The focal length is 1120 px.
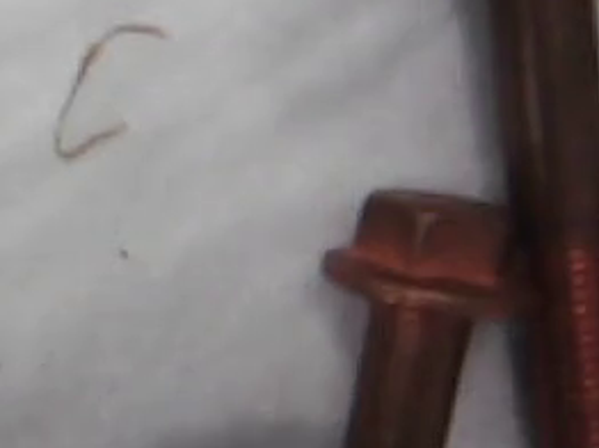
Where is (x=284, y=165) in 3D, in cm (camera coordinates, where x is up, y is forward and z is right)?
(0.6, 11.4, -0.2)

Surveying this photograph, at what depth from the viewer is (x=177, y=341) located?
0.115 meters

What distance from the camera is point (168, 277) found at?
0.114 m

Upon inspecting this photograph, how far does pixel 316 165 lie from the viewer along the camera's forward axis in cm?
11.4

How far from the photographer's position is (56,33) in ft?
0.361

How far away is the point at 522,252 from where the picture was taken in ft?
0.365

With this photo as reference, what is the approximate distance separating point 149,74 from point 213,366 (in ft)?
0.100

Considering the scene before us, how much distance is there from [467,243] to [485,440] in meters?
0.026

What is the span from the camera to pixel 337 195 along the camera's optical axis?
0.115 m

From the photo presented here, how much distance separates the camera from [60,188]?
0.112 metres

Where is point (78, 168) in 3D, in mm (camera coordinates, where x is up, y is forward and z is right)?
(6, 112, -22)

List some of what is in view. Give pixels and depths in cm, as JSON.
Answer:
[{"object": "bolts", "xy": [540, 161], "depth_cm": 10.9}]

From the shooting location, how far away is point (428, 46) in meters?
0.114

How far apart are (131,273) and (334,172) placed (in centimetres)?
2.3

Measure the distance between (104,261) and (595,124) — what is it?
0.048 meters
